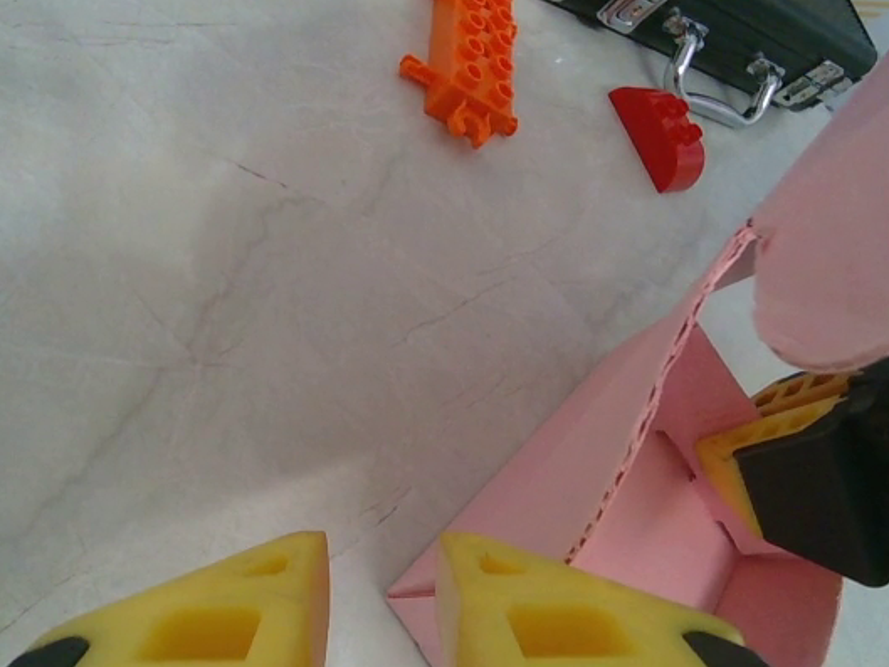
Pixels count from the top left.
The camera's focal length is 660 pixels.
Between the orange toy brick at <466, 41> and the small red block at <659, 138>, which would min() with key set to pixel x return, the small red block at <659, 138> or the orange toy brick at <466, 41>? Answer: the orange toy brick
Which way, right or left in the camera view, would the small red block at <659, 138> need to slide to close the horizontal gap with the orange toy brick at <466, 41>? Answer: left
